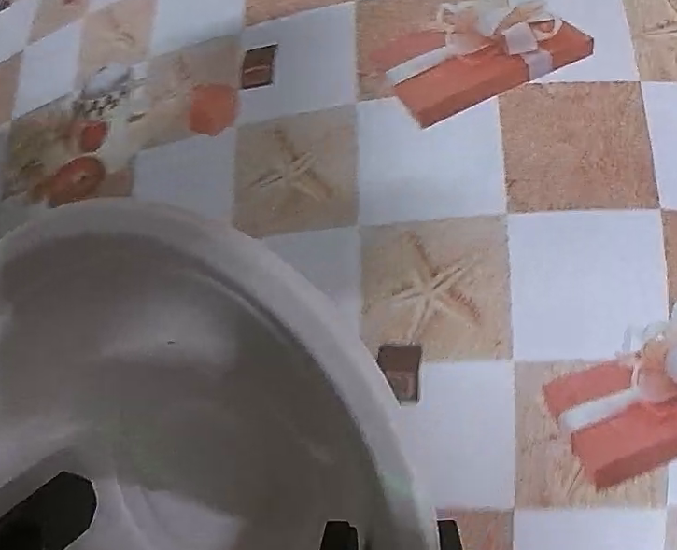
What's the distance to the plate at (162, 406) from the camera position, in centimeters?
approximately 14.1cm

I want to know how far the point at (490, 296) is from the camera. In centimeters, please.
approximately 21.7cm

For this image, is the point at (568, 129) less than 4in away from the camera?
no

